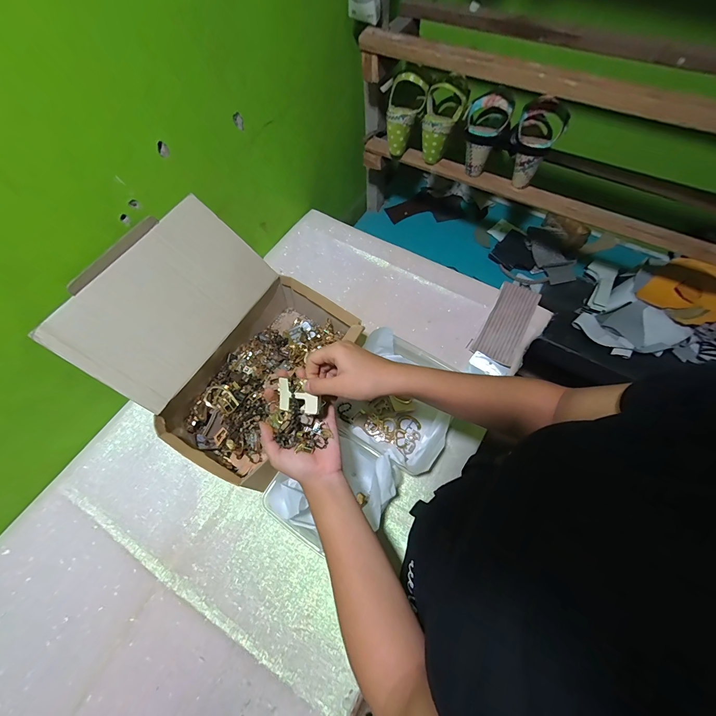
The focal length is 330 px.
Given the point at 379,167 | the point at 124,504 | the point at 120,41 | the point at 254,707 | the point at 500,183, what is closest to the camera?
the point at 120,41

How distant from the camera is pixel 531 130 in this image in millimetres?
789

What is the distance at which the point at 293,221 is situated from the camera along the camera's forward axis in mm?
803

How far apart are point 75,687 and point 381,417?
574 millimetres

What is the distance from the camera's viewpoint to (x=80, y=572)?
515mm

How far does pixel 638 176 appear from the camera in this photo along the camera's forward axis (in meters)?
0.723

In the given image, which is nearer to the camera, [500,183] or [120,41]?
[120,41]

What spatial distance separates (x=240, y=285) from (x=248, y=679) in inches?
23.16

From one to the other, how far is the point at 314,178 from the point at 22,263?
591 millimetres

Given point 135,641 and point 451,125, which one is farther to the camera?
point 451,125

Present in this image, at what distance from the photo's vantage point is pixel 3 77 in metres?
0.333

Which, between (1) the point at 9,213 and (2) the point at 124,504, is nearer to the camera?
(1) the point at 9,213

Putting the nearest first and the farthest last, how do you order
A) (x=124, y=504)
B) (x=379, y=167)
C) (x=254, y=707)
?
(x=254, y=707)
(x=124, y=504)
(x=379, y=167)

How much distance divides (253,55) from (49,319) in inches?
20.28

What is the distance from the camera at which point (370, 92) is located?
758mm

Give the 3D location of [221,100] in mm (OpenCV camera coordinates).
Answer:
(-217, -411, 522)

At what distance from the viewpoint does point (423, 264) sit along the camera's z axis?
0.748 m

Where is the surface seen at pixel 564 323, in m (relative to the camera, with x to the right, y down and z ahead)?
(0.516, -0.087, 0.819)

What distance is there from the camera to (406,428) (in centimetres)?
59.3

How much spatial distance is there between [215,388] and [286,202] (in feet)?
1.480

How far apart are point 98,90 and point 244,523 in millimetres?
619

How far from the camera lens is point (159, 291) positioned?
1.748ft

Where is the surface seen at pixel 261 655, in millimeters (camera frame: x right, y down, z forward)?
(-136, 419, 460)
